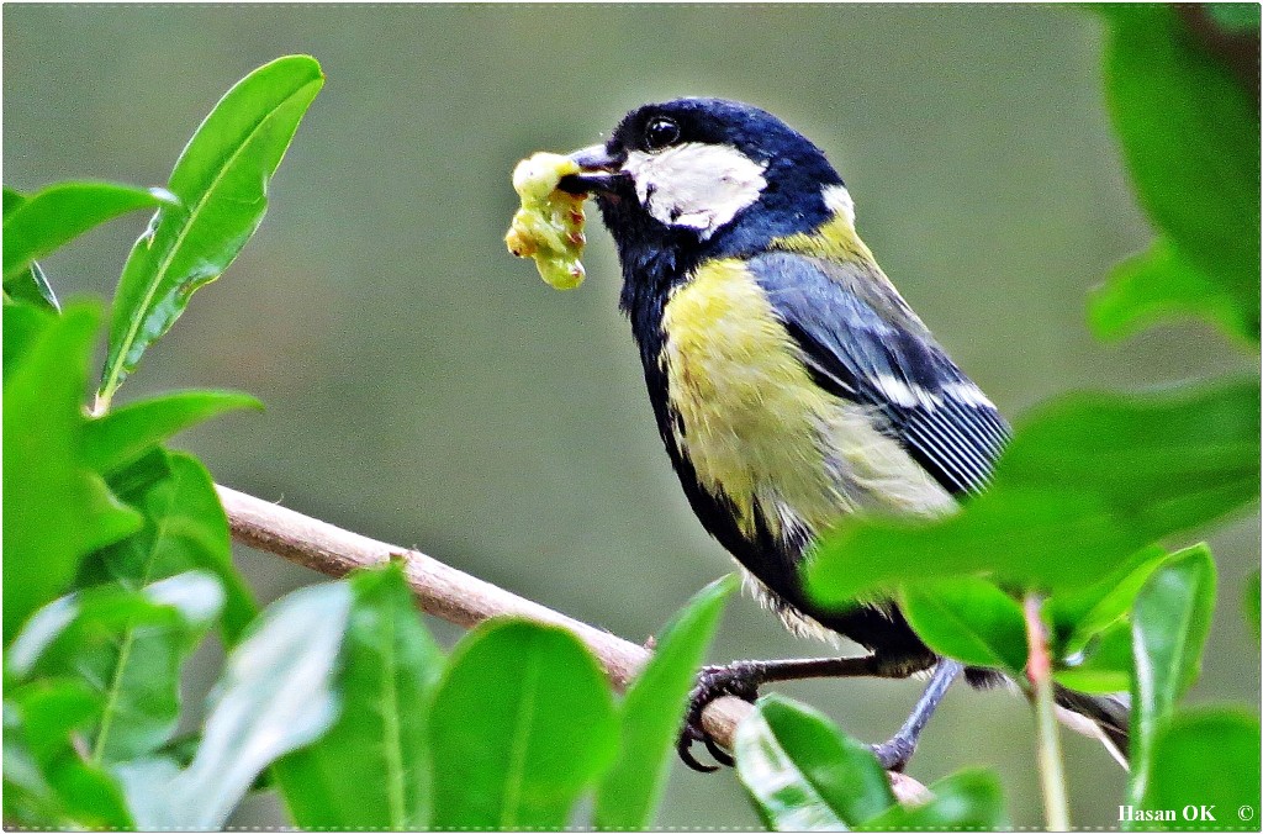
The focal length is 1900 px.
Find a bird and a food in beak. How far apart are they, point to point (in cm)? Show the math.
Bird: pixel (791, 380), depth ≈ 22.3 cm
Food in beak: pixel (548, 220), depth ≈ 24.4 cm
Difference in the image plane ≈ 3.6 cm
Depth difference = 24.4 - 22.3 = 2.1 cm
Distance = √(difference in the image plane² + depth difference²) = √(3.6² + 2.1²) = 4.2 cm
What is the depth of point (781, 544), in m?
0.218
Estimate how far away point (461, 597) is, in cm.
18.6
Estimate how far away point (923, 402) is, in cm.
23.2
